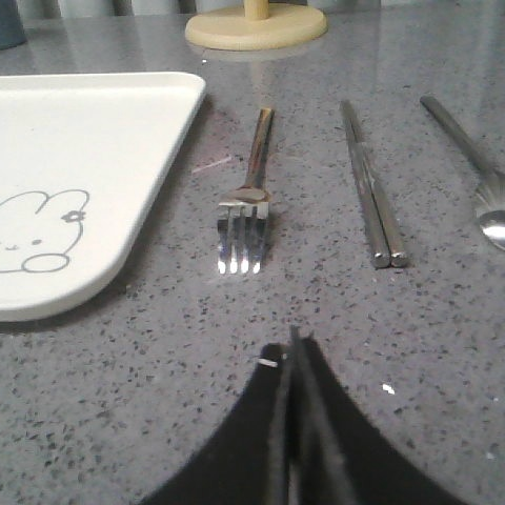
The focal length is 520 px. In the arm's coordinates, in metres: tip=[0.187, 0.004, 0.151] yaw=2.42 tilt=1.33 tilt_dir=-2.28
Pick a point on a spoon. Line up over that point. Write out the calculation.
Spoon: at (497, 188)
Spot straight below the gripper: (310, 490)
Error right in the image ≈ 0.096 m
Error up in the image ≈ 0.141 m
Image right, in the arm's axes = (cos(yaw), sin(yaw)) = (cos(2.42), sin(2.42)) = (-0.751, 0.661)
Image up, in the arm's axes = (-sin(yaw), cos(yaw)) = (-0.661, -0.751)
Move = error right * image right + error up * image up = 0.096 * (-0.751, 0.661) + 0.141 * (-0.661, -0.751) = (-0.165, -0.042) m
New position = tip + move = (0.187, 0.004) + (-0.165, -0.042) = (0.022, -0.038) m
Length of the move = sqrt((-0.165)^2 + (-0.042)^2) = 0.170 m
Lined up before moving (within 0.02 m)? 0.170 >= 0.02, so no
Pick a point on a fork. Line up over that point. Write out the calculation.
Fork: at (247, 205)
Spot straight below the gripper: (310, 490)
Error right in the image ≈ -0.021 m
Error up in the image ≈ 0.118 m
Image right, in the arm's axes = (cos(yaw), sin(yaw)) = (cos(2.42), sin(2.42)) = (-0.751, 0.661)
Image up, in the arm's axes = (-sin(yaw), cos(yaw)) = (-0.661, -0.751)
Move = error right * image right + error up * image up = -0.021 * (-0.751, 0.661) + 0.118 * (-0.661, -0.751) = (-0.062, -0.102) m
New position = tip + move = (0.187, 0.004) + (-0.062, -0.102) = (0.125, -0.098) m
Length of the move = sqrt((-0.062)^2 + (-0.102)^2) = 0.119 m
Lined up before moving (within 0.02 m)? 0.119 >= 0.02, so no
